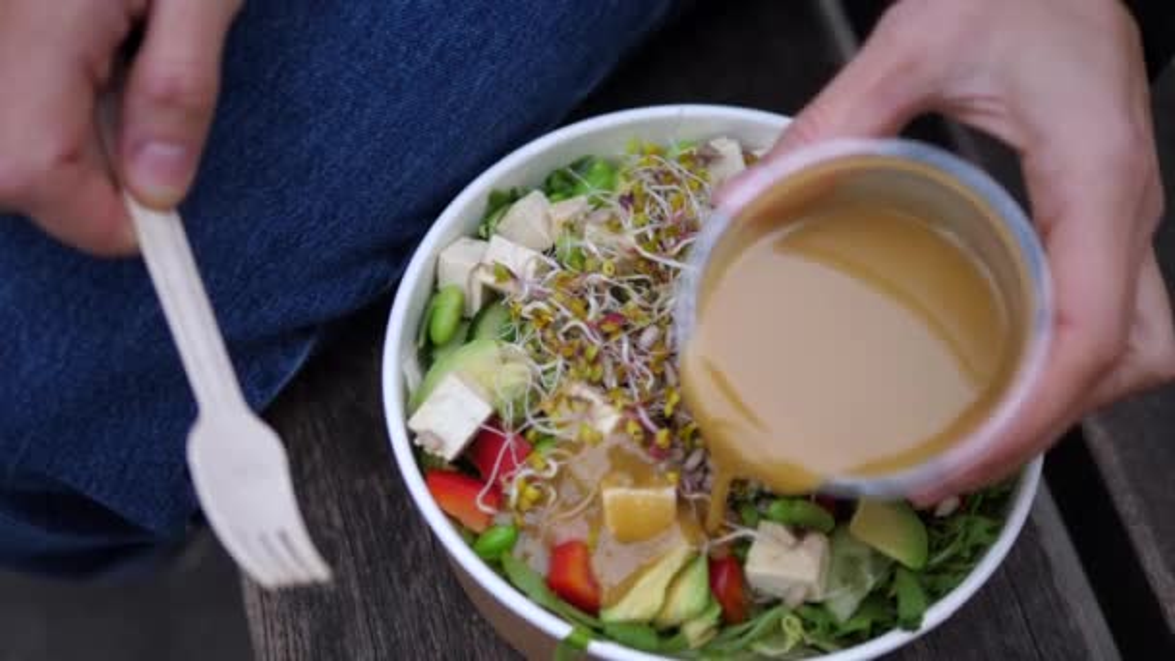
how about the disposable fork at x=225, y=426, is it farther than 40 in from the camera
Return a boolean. false
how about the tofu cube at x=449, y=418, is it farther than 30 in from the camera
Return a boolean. false
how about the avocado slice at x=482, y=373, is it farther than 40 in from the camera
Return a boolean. false
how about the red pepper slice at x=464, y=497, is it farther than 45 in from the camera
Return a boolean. false
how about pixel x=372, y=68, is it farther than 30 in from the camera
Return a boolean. false
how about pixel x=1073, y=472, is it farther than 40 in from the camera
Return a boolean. false
